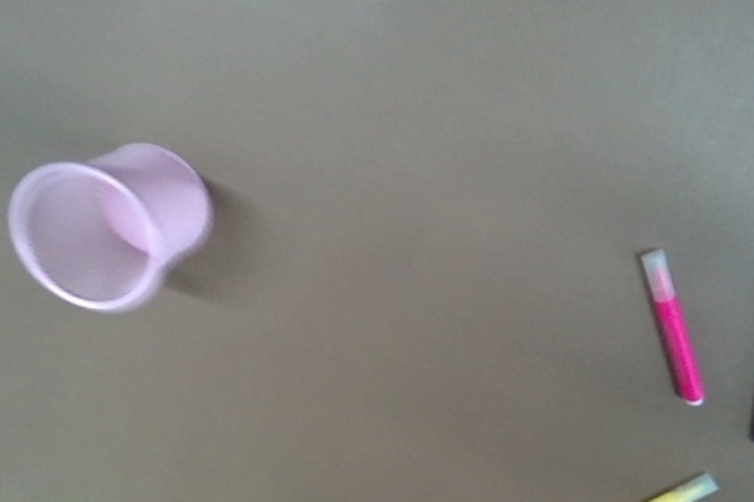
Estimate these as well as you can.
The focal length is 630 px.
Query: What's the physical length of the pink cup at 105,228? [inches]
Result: 5.1 inches.
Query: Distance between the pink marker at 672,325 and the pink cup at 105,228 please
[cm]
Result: 42.2 centimeters.
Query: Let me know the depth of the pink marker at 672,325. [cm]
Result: 45.9 centimeters.
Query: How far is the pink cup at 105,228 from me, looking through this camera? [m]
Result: 0.456 meters.
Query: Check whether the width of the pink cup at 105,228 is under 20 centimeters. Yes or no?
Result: Yes.
